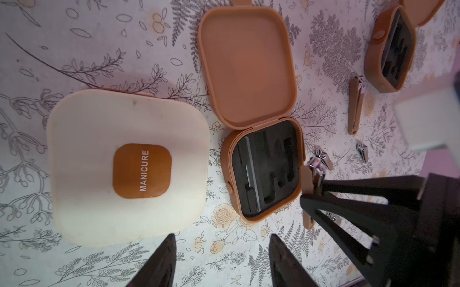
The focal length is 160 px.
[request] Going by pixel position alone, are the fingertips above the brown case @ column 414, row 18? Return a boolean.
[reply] False
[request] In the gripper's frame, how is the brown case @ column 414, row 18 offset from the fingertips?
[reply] Right: 31.2 centimetres, up: 14.7 centimetres, forward: 26.4 centimetres
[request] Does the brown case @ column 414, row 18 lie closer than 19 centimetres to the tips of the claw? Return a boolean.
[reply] False
